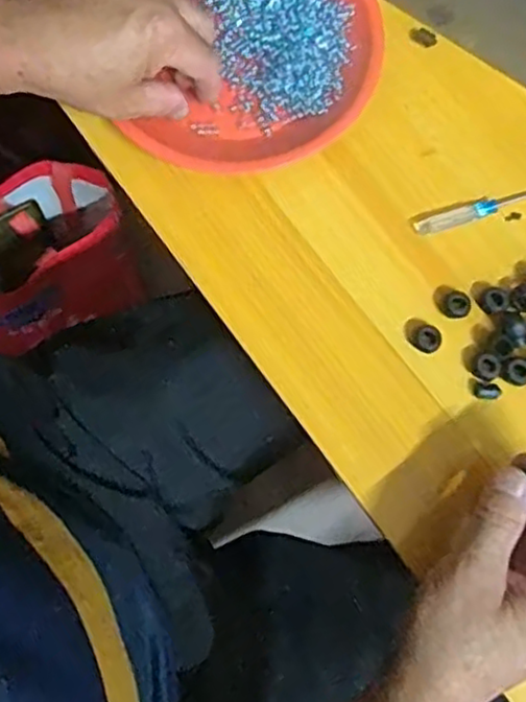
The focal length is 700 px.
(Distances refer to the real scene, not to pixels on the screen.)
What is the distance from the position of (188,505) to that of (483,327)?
267 millimetres

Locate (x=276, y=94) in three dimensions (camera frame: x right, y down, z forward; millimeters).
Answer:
(9, -177, 474)

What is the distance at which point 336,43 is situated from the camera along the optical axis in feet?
1.554

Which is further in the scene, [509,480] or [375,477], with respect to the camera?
[375,477]

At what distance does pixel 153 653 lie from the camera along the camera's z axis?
1.517 feet

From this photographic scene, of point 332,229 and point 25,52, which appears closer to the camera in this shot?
point 25,52

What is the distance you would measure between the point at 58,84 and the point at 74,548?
0.851 feet

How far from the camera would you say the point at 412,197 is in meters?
0.472

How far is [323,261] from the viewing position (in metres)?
0.474

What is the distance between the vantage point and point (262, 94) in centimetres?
47.6

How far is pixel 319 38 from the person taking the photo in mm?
472

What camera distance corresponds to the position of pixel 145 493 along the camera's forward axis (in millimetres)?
489

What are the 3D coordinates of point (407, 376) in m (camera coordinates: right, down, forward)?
(0.091, 0.015, 0.455)

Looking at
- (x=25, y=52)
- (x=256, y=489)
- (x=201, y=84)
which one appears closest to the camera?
(x=25, y=52)

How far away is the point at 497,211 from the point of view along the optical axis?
18.52 inches

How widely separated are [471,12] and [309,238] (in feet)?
0.622

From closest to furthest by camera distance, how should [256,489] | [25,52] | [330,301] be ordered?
1. [25,52]
2. [330,301]
3. [256,489]

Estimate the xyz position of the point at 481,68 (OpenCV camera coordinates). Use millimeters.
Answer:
(156, -202, 493)

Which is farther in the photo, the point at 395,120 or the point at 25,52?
the point at 395,120

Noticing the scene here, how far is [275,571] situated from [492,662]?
24.9 centimetres

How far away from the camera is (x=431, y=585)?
0.377m

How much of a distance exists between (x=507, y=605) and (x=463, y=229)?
0.751ft

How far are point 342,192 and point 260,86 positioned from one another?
0.095 meters
